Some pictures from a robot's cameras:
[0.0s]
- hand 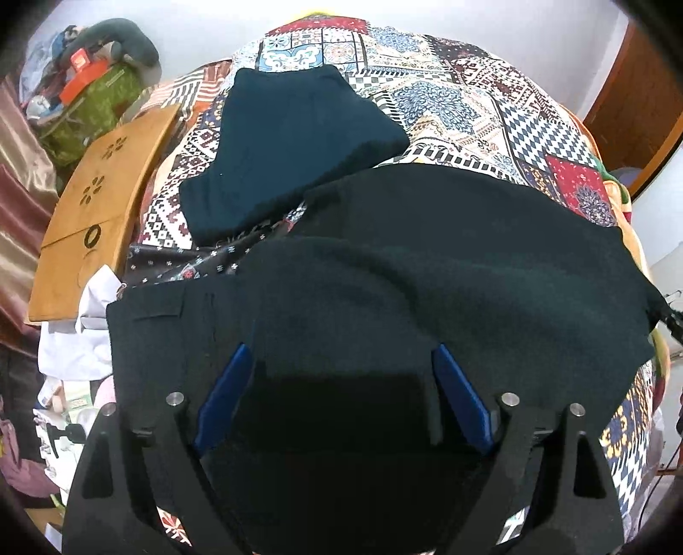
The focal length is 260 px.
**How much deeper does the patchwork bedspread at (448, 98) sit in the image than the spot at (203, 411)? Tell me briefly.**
Just about 20.2 cm.

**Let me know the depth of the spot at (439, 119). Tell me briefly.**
Its depth is about 22.7 cm.

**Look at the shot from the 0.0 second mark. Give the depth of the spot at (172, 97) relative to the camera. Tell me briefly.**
Its depth is about 51.3 cm.

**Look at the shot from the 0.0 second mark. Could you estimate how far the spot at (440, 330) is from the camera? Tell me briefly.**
12.6 cm, roughly.

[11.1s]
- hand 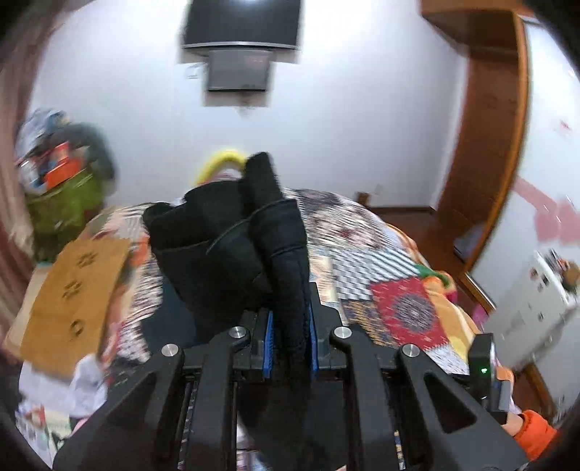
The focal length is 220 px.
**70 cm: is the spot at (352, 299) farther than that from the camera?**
No

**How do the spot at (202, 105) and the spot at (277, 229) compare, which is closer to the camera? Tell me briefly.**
The spot at (277, 229) is closest.

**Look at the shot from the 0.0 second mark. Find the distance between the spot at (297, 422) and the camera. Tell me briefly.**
The camera is 11.5 cm from the spot at (297, 422).

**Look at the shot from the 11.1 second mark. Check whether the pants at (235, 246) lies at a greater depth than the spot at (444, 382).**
Yes

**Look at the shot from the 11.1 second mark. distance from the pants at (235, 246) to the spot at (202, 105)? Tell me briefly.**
I'd say 143.8 cm.

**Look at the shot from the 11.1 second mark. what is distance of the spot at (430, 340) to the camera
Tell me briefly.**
Around 37.2 cm.

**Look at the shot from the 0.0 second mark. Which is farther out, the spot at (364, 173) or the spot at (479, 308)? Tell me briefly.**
The more distant is the spot at (364, 173).

